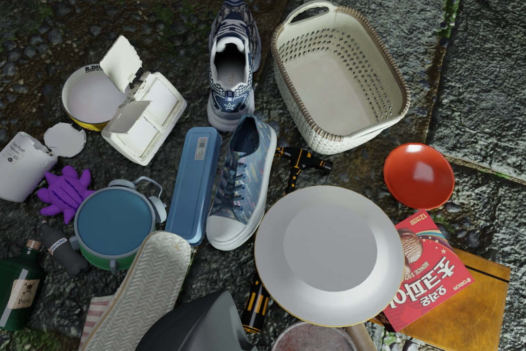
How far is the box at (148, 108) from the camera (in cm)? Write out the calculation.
Opposite edges: (100, 60), (171, 131)
Actual span ≈ 16.0 cm
Apparent span = √((171 - 100)² + (131 - 60)²) = 100 px
Focal length ≈ 450 px
Depth = focal length · actual span / apparent span = 450 · 16.0 / 100 = 72.0 cm
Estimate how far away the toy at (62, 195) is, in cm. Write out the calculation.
Opposite edges: (66, 165), (66, 224)
Actual span ≈ 9.6 cm
Apparent span = 224 - 165 = 59 px
Depth = focal length · actual span / apparent span = 450 · 9.6 / 59 = 73.2 cm
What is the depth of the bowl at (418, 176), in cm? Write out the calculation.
Opposite edges: (383, 176), (454, 176)
Actual span ≈ 12.3 cm
Apparent span = 454 - 383 = 71 px
Depth = focal length · actual span / apparent span = 450 · 12.3 / 71 = 78.0 cm
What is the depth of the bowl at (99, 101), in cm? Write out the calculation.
Opposite edges: (107, 76), (71, 119)
Actual span ≈ 9.8 cm
Apparent span = √((107 - 71)² + (119 - 76)²) = 56 px
Depth = focal length · actual span / apparent span = 450 · 9.8 / 56 = 78.8 cm
